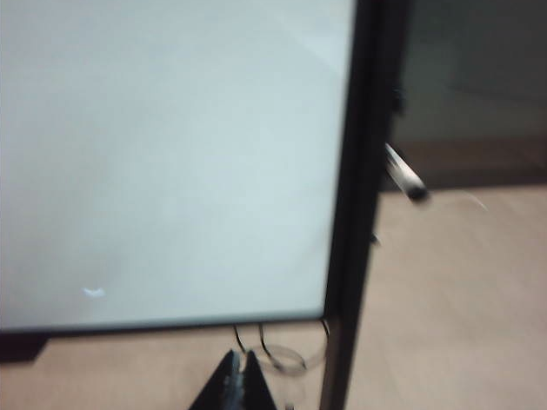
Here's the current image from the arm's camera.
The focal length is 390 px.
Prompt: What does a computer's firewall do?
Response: Filters network traffic

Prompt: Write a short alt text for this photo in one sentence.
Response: A blurry view of a dark-framed white panel above a beige surface, with thin dark cables below it.

Prompt: Report the depth value at pixel (x=343, y=200).
Response: 34.8 cm

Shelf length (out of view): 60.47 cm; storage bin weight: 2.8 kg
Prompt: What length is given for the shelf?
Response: The shelf's length is given as 60.47 cm.

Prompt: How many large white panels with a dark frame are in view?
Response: There is one large white panel with a dark frame.

Prompt: What's the camera's distance to the marker pen located at (x=404, y=174)?
Response: 30.5 cm

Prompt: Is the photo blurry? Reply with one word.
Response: Yes

Prompt: How far from the camera would you say pixel (x=361, y=395) is?
Response: 108.5 cm

